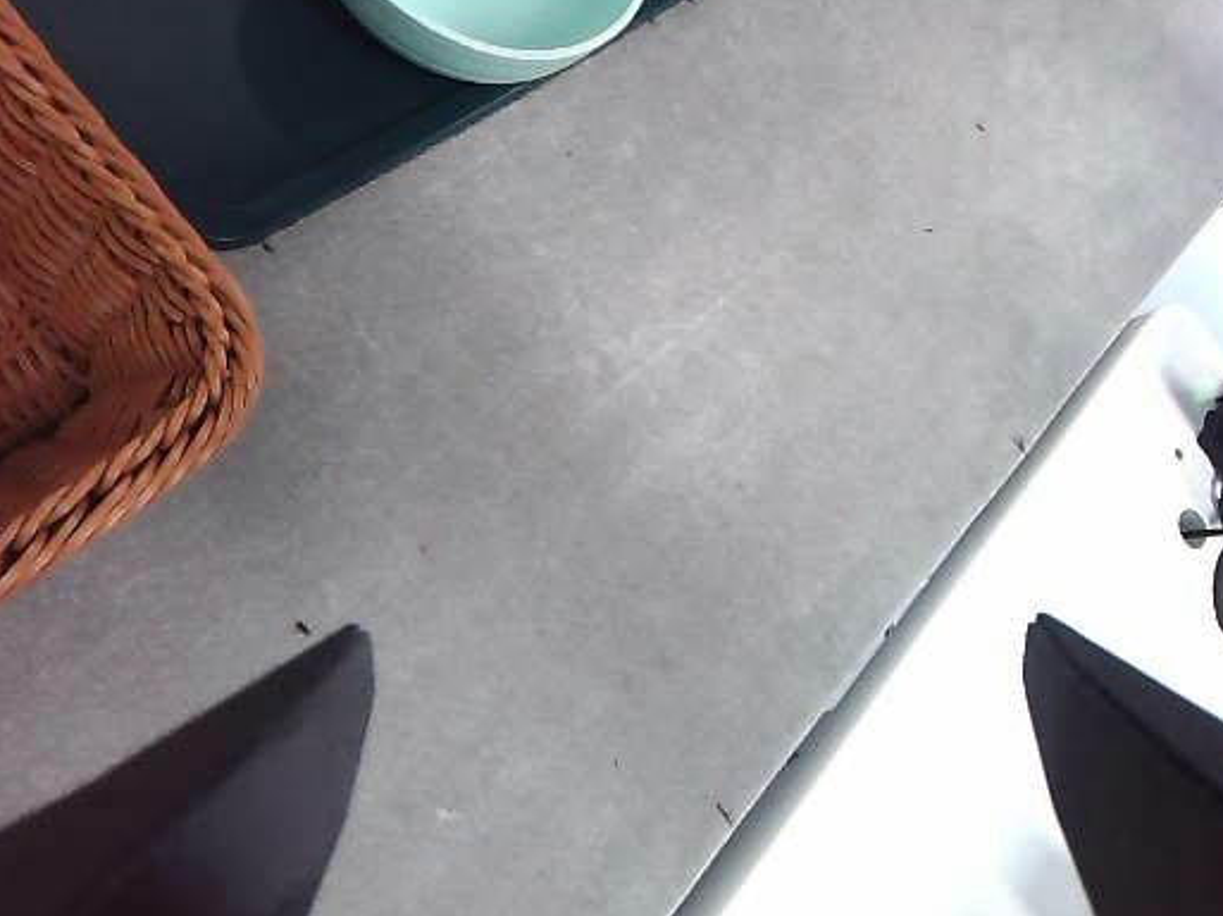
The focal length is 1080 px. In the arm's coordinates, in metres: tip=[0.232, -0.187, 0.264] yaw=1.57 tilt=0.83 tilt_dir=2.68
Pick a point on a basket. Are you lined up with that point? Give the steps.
Basket: at (89, 335)
Where the gripper would land, going straight down: (356, 749)
Error right in the picture: about -0.089 m
Error up in the picture: about 0.106 m
Picture right, in the arm's axes = (cos(yaw), sin(yaw)) = (cos(1.57), sin(1.57)) = (0.001, 1.000)
Picture up, in the arm's axes = (-sin(yaw), cos(yaw)) = (-1.000, 0.001)
Move = error right * picture right + error up * picture up = -0.089 * (0.001, 1.000) + 0.106 * (-1.000, 0.001) = (-0.106, -0.089) m
Target = tip + move = (0.232, -0.187) + (-0.106, -0.089) = (0.126, -0.276) m
Distance to move = sqrt((-0.106)^2 + (-0.089)^2) = 0.138 m
Lined up (within 0.02 m)? 0.138 >= 0.02, so no
